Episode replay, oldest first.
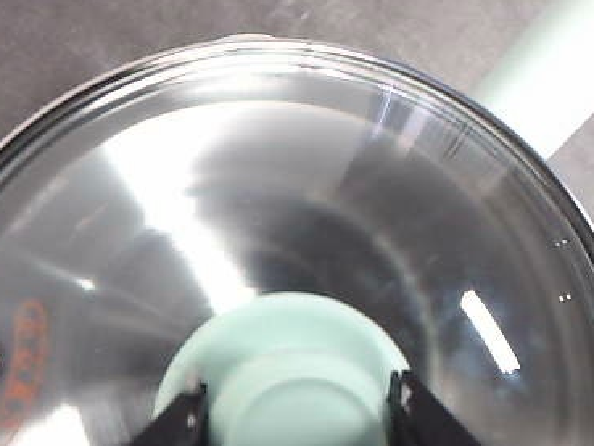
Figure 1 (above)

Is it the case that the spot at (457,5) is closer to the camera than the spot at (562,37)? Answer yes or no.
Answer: No
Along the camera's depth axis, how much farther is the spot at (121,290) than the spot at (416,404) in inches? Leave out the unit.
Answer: 2.4
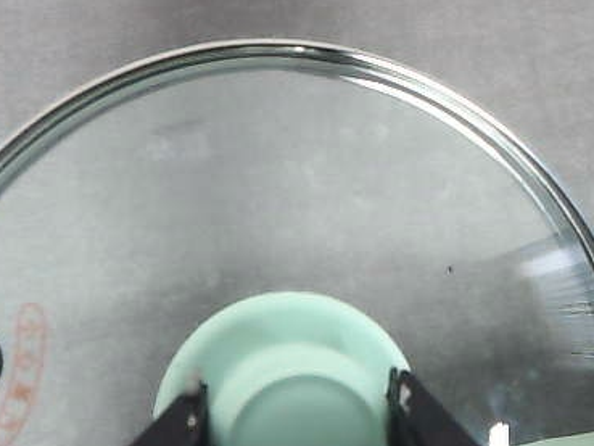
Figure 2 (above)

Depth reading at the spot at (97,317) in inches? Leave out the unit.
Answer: 6.7
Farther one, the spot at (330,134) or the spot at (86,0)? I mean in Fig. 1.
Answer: spot at (86,0)
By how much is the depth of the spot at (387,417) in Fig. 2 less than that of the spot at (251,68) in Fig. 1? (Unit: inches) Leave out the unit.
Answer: 2.3
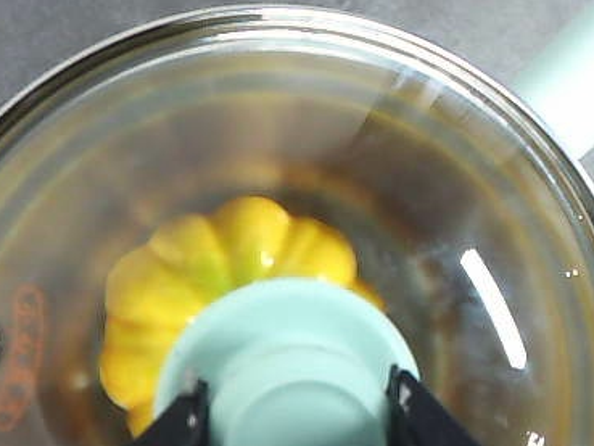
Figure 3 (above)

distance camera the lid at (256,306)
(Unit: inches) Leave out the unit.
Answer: 4.5
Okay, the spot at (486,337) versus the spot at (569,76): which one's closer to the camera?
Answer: spot at (486,337)
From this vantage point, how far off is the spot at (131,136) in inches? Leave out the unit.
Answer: 6.4
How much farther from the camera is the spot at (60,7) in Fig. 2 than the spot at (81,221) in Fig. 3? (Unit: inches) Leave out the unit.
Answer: 8.8
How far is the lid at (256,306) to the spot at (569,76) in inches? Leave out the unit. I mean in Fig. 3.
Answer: 5.0
